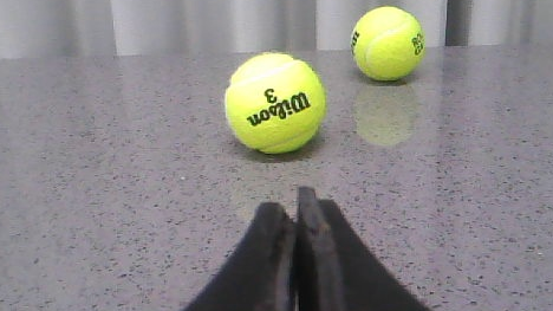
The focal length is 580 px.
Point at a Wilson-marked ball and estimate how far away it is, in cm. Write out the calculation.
Position in the image: (277, 102)
Edge pixels: (230, 86), (322, 123)
Size in pixels = √((322 − 230)² + (123 − 86)²) = 99 px
Actual size ≈ 6.6 cm
Depth = focal length × actual size / size in pixels = 580 × 6.6 / 99 = 38.7 cm
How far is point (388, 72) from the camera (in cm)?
52.7
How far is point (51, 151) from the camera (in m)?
0.413
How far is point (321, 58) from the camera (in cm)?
63.5
